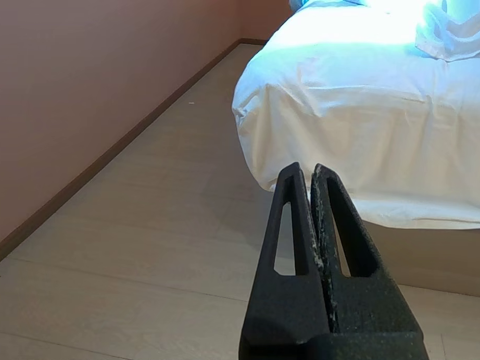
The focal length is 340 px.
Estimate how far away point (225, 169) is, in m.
1.327
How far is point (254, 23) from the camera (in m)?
2.695
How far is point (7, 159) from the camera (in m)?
0.943
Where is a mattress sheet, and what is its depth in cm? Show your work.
Location: (465, 144)
Opposite edges: (407, 228), (458, 61)
Apparent span = sqrt((458 - 407)^2 + (228 - 61)^2) = 175 px
True span ≈ 32.4 cm
Distance from the camera = focal length * true span / apparent span = 340 * 32.4 / 175 = 62.9 cm
